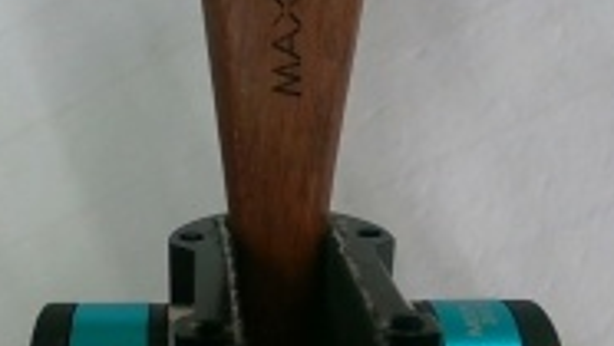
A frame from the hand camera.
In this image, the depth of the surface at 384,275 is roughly 8.5 cm.
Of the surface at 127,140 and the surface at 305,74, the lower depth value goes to the surface at 305,74.
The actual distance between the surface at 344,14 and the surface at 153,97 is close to 5.6 cm.
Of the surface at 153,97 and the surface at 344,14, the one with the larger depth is the surface at 153,97.
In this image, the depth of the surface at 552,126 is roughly 12.7 cm.
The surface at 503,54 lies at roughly 12.8 cm from the camera.
